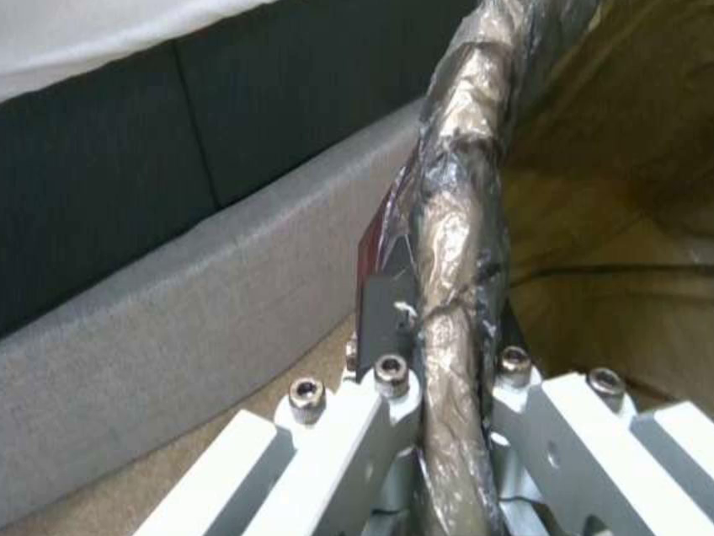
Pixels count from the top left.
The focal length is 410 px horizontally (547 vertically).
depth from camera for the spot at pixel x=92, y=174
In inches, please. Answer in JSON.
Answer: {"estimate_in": 12.8}
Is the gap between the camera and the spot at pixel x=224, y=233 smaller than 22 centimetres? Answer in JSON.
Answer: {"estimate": false}
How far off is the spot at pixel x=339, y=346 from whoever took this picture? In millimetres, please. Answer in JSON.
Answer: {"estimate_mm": 548}
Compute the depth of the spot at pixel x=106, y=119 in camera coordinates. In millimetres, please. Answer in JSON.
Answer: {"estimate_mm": 314}
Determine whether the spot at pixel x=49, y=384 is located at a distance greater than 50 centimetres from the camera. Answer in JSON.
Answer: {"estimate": false}
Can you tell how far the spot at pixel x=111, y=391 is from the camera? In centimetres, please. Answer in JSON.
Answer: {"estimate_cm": 40.3}
